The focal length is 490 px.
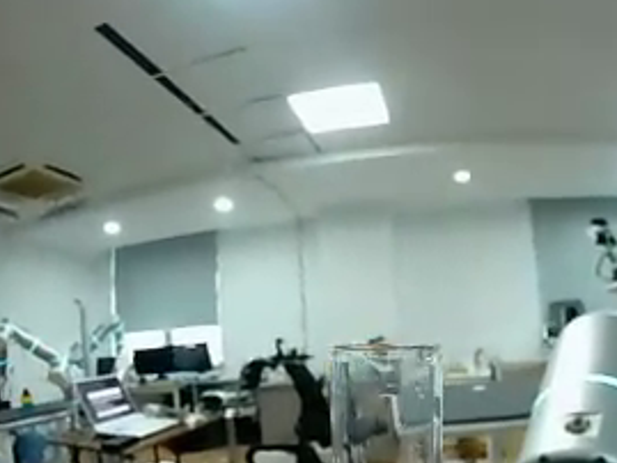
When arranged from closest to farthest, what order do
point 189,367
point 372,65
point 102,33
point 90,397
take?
point 90,397 → point 102,33 → point 372,65 → point 189,367

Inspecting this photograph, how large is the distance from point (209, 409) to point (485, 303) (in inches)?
135.36

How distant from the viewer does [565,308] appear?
15.316ft

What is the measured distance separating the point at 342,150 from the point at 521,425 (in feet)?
9.306

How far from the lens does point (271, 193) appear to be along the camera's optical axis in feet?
15.509

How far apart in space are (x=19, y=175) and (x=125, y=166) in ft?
3.055

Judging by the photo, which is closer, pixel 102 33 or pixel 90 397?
pixel 90 397

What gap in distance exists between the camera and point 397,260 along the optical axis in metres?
5.169

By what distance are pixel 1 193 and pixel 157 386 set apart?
9.065 feet

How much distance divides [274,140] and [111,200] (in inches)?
68.52

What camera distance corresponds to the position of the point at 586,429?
0.796ft

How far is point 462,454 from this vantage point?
333.8 centimetres

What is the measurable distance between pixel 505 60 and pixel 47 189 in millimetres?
3750

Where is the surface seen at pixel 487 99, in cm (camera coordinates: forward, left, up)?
(311.8, -117.4, 95.1)

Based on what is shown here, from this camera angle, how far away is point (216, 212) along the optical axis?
200.32 inches

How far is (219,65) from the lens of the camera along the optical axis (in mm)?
2655

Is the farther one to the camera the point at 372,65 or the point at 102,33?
the point at 372,65

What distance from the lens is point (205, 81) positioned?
280.1 cm

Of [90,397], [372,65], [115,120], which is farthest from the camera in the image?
[115,120]

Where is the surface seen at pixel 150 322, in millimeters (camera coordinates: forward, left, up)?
(5564, 1911, -1002)

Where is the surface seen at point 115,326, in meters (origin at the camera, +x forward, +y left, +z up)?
(3.317, 1.417, -0.623)

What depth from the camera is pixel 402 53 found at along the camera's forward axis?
263.5 centimetres

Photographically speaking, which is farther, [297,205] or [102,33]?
[297,205]
